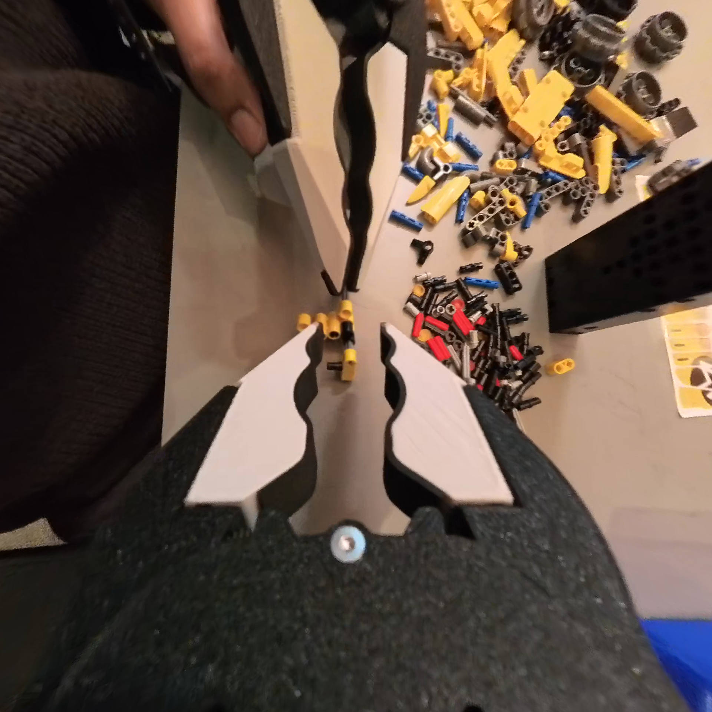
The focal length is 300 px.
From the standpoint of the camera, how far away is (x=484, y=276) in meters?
0.210

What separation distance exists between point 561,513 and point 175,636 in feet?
0.231

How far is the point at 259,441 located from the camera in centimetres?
7.6

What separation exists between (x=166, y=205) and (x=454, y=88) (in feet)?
0.723

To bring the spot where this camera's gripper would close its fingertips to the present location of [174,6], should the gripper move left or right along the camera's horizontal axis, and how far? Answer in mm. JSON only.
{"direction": "left", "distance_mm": 64}

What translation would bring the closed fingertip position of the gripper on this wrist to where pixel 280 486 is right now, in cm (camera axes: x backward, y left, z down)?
(8.6, 1.7, 4.4)

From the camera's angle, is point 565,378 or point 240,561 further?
point 565,378

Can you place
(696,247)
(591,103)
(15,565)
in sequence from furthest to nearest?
(591,103) → (15,565) → (696,247)

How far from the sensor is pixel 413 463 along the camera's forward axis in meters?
0.071

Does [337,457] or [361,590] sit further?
[337,457]

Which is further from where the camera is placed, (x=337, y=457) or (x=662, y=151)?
(x=662, y=151)

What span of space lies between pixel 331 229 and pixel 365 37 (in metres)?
0.080

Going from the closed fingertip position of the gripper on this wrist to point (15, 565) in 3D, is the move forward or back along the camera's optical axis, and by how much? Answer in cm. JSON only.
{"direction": "forward", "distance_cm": 5.1}

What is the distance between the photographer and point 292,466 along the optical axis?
69 millimetres

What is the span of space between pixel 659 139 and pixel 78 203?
1.266 ft

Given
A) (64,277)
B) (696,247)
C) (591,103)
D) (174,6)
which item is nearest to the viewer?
(174,6)

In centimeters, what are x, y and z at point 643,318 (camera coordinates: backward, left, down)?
(-16.8, -16.2, -2.1)

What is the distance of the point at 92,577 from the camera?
0.168 feet

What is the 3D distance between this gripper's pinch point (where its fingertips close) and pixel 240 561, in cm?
11.5

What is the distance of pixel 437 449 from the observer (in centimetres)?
7.4

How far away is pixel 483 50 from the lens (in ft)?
0.719

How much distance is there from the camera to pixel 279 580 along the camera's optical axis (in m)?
0.048

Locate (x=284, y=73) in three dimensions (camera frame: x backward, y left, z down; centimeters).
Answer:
(-10.1, 2.4, -9.6)

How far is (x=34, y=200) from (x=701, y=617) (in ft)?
1.475

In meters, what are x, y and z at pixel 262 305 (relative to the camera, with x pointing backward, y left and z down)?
(-0.186, 0.058, -0.032)

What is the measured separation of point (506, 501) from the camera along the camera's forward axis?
0.063 m

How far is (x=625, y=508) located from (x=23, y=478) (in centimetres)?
36.2
